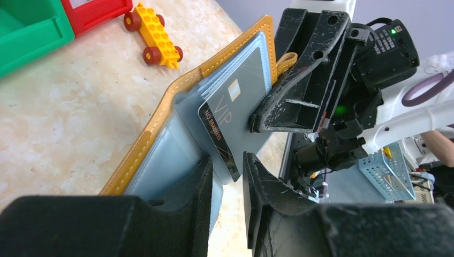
What is the fingertip distance to the holder at (160, 160)? Measure in cm. Answer: Roughly 5.5 cm
Identify the one nearer the gripper fingertips: the dark card at (227, 115) or the yellow wheeled toy at (154, 35). Answer: The dark card
